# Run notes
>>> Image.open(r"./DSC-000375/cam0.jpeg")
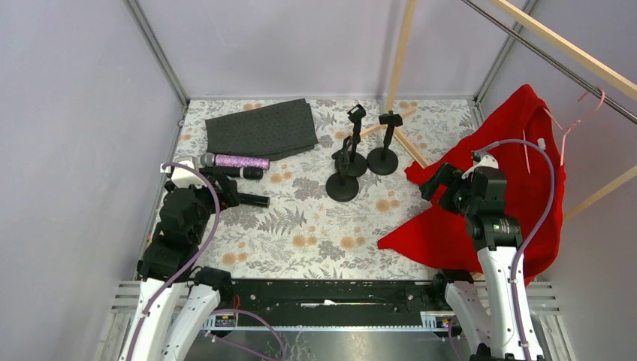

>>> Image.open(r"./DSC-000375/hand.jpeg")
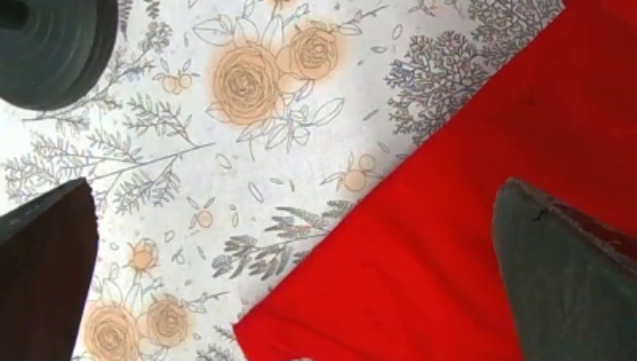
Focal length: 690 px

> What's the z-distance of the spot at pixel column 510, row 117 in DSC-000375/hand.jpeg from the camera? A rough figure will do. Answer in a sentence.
Relative to the camera, the spot at pixel column 510, row 117 in DSC-000375/hand.jpeg sits at a depth of 30 centimeters.
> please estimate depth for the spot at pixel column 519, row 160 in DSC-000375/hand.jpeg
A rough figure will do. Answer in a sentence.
The range from the camera to the spot at pixel column 519, row 160 in DSC-000375/hand.jpeg is 30 centimeters.
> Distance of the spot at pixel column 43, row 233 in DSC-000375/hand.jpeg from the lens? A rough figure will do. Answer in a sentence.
The z-distance from the camera to the spot at pixel column 43, row 233 in DSC-000375/hand.jpeg is 12 centimeters.
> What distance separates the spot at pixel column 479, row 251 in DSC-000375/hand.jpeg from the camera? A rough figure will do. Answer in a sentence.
Looking through the camera, the spot at pixel column 479, row 251 in DSC-000375/hand.jpeg is about 32 centimeters away.
